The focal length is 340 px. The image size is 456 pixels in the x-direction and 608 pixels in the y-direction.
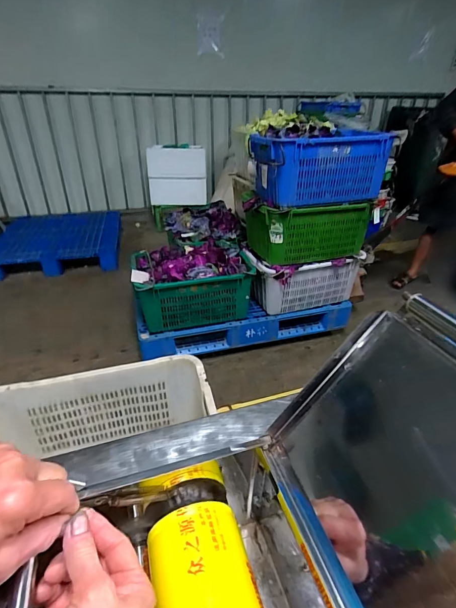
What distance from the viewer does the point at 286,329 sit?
73.79 inches

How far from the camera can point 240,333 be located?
179.6 centimetres

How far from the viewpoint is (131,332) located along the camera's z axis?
6.578 ft

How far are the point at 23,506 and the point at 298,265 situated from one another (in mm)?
1604

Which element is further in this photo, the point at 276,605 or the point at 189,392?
the point at 189,392

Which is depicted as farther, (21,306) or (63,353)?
(21,306)

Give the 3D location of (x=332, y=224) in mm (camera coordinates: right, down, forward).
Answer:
(498, -383, 1647)

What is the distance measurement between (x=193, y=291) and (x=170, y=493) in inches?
51.72

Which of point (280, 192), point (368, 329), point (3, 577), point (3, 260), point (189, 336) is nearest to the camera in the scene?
point (3, 577)

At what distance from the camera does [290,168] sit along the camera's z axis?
1.48m

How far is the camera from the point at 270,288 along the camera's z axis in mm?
1721

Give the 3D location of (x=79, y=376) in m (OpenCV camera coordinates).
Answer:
(-0.402, 0.196, 0.928)

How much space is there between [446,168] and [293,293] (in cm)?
131.4

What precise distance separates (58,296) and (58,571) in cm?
235.2

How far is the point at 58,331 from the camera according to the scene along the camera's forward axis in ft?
6.90

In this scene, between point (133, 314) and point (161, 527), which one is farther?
point (133, 314)

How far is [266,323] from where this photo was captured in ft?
5.96

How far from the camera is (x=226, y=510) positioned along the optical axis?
0.34m

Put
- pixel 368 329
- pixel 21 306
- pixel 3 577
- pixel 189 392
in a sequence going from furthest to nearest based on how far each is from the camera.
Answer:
pixel 21 306 > pixel 189 392 > pixel 368 329 > pixel 3 577

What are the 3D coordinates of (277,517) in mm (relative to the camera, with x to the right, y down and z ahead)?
(60, 258, 416)

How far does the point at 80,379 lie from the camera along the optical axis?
0.93 metres

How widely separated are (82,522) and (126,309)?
6.632 feet

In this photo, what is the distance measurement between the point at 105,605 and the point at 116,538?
0.06 meters
